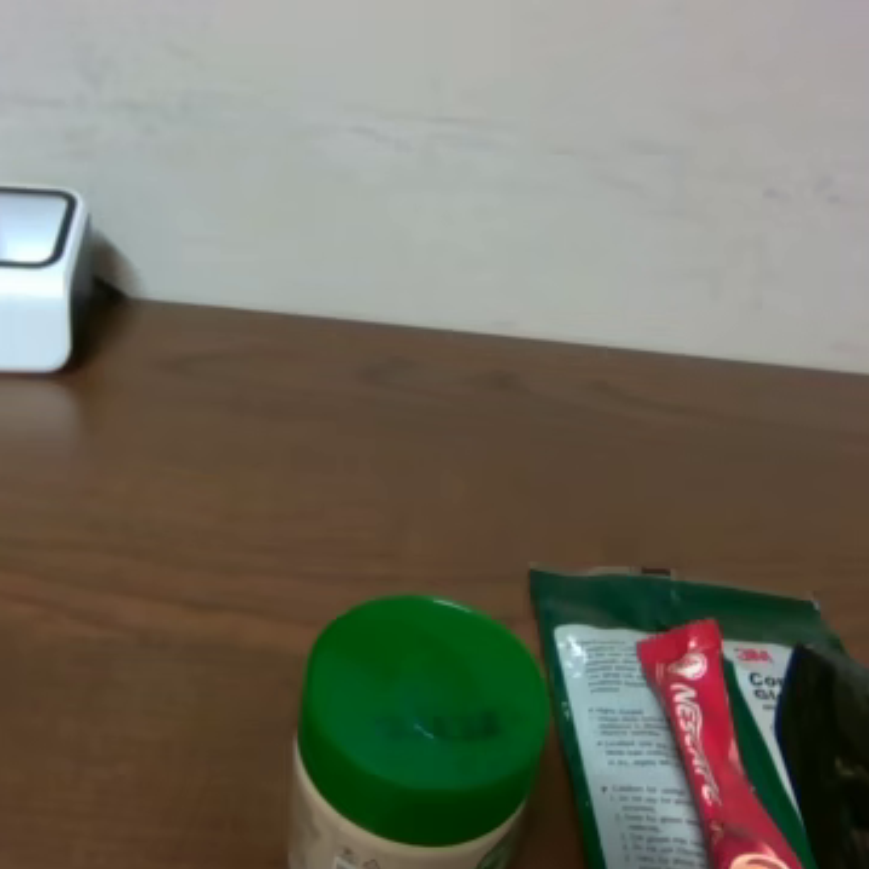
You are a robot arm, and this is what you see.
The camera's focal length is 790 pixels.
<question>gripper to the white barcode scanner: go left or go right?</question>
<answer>Left</answer>
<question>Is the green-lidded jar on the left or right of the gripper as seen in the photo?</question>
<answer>Right</answer>
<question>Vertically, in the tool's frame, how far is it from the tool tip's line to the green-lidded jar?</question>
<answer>0.078 metres down</answer>
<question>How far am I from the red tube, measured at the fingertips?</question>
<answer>Approx. 0.247 metres</answer>
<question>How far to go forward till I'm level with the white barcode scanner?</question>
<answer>Approx. 0.387 metres</answer>
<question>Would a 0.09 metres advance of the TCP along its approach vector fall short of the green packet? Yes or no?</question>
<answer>Yes</answer>
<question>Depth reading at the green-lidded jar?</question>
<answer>Approx. 0.194 metres</answer>
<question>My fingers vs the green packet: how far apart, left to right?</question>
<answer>0.105 metres right</answer>
